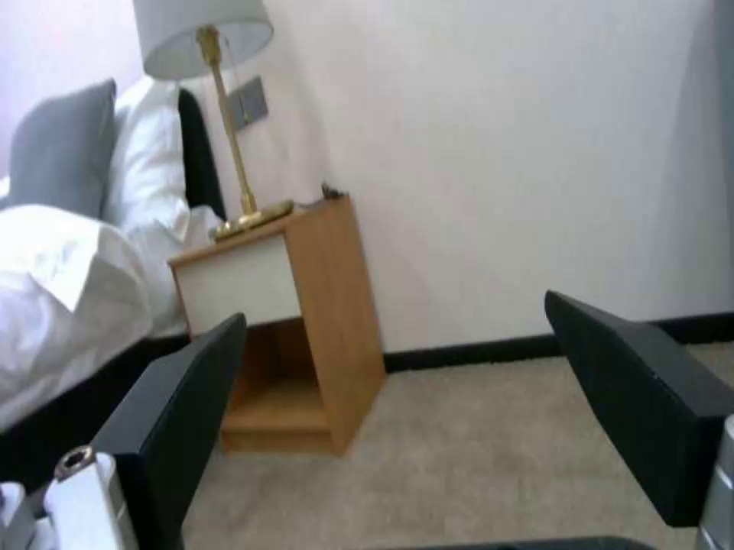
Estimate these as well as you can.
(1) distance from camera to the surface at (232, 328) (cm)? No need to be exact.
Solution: 12 centimeters
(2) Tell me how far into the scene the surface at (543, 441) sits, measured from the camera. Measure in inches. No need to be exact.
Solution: 29 inches
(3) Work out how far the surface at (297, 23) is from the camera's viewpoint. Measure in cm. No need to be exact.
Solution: 105 centimeters
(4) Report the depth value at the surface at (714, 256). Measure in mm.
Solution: 777 millimeters
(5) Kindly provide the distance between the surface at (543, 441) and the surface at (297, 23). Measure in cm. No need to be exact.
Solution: 99 centimeters
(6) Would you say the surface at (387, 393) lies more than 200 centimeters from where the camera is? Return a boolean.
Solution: false
